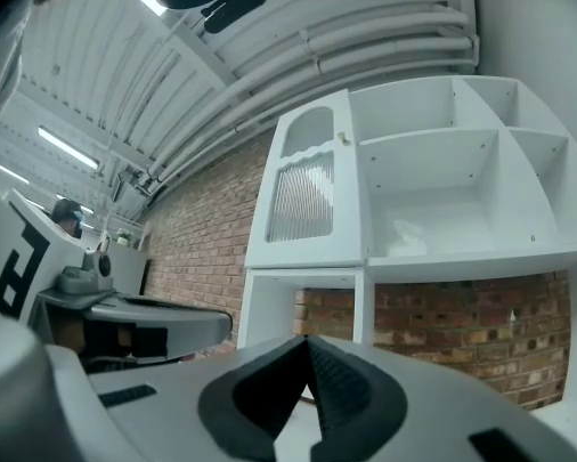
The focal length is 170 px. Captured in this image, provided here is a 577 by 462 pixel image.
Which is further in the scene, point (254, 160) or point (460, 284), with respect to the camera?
point (254, 160)

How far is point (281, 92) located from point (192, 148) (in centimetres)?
106.3

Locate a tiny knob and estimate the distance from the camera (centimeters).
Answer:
(342, 137), 40.3 centimeters

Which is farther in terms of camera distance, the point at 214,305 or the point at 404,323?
the point at 214,305

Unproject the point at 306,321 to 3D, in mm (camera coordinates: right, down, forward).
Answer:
(62, 339, 591)

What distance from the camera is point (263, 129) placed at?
144.3 centimetres

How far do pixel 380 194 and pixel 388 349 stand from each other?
1.720ft

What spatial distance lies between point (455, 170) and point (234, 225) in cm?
109.5

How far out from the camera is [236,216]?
43.28 inches

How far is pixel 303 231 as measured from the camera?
0.388 metres

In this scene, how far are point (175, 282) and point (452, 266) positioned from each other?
1.647m

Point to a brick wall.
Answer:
(479,317)

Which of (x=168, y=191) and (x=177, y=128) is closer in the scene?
(x=177, y=128)

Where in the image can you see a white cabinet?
(479, 191)

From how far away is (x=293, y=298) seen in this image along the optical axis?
1.814 feet

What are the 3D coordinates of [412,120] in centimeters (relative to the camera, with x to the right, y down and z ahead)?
(48.0, -46.5, 54.1)

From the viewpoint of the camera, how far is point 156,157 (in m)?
2.266

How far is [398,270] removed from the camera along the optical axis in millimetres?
297

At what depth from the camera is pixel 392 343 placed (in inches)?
15.96

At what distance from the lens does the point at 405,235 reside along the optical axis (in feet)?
1.528

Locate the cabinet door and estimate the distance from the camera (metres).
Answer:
(306,197), 0.424 metres
